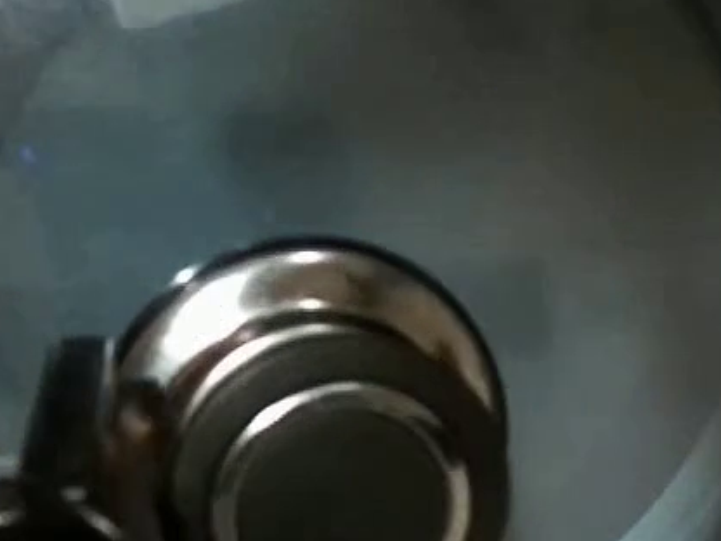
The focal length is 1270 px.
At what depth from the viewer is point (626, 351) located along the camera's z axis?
252 millimetres

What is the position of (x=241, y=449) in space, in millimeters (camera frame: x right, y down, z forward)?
(-15, 22, 158)

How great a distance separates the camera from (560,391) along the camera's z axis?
25.3 cm

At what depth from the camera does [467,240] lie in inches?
9.71

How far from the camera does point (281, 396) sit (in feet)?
0.527

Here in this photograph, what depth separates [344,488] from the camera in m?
0.161

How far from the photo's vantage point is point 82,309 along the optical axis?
0.241 m

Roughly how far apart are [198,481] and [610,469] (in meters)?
0.118

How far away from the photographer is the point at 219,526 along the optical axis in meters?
0.159

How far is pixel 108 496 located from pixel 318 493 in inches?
1.16

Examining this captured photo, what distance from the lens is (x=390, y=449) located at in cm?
16.1

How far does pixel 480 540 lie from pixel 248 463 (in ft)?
0.106

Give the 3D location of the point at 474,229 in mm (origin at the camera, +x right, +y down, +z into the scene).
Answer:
(21, -8, 246)

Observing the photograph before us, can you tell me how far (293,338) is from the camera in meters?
0.163

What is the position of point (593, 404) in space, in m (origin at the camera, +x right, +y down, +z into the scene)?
(0.045, 0.026, 0.253)
